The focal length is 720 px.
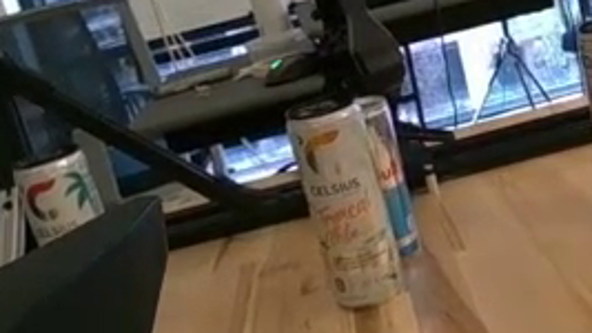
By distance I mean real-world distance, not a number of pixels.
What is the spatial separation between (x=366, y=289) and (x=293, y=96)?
64.9cm

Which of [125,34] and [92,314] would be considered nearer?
[92,314]

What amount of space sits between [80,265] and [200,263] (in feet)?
2.220

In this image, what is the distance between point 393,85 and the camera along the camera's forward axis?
0.700 meters

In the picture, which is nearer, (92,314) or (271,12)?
(92,314)

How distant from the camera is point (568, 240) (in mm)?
565

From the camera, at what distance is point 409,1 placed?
119.3 centimetres

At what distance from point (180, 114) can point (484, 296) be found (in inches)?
31.23

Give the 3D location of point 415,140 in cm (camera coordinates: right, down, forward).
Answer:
(13.4, -2.8, 78.6)

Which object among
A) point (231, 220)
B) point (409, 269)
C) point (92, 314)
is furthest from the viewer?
point (231, 220)

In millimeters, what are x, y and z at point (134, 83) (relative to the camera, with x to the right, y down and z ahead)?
(-577, -306, 2679)

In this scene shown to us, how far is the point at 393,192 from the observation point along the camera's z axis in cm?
58.7

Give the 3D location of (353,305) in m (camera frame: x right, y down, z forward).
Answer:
(0.046, 0.106, 0.564)

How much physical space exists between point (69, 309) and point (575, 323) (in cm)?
44.0

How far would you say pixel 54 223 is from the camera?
62.5 centimetres

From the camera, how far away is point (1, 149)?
29.80 inches

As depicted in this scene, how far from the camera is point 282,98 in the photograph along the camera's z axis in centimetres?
116.8

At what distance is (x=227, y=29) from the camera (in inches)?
134.53

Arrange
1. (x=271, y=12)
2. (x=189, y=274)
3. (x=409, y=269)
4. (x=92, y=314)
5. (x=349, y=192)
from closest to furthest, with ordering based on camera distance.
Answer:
1. (x=92, y=314)
2. (x=349, y=192)
3. (x=409, y=269)
4. (x=189, y=274)
5. (x=271, y=12)

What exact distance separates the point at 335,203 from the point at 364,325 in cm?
9.3

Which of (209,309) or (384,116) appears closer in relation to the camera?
(384,116)

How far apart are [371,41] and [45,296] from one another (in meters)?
0.655

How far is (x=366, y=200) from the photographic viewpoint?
0.537 metres
